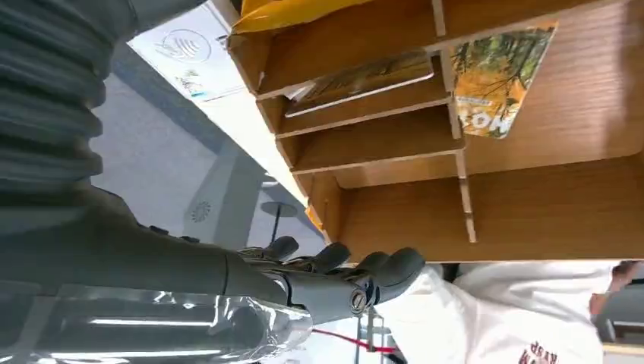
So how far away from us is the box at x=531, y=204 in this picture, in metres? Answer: 0.203 metres.
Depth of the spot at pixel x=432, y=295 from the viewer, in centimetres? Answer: About 62.4 centimetres.
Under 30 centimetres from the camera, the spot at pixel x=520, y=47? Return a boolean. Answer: true
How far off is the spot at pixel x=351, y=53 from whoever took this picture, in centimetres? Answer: 15.7 centimetres.
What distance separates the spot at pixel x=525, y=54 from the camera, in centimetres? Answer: 16.7 centimetres or so.
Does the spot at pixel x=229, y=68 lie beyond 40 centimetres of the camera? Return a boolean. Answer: false
